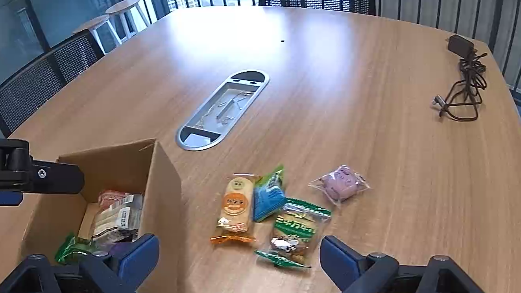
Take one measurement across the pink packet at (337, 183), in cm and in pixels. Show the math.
True span ≈ 3.9 cm
Edge pixels: (331, 171), (347, 199)
Apparent span = √((347 - 331)² + (199 - 171)²) = 32 px
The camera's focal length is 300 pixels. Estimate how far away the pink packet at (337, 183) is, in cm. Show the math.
Distance = focal length · true span / apparent span = 300 · 3.9 / 32 = 36.6 cm
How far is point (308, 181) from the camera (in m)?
0.382
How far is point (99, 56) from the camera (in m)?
0.907
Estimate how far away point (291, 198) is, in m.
0.351
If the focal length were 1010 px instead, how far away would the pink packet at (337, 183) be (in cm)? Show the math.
Distance = focal length · true span / apparent span = 1010 · 3.9 / 32 = 123.1 cm
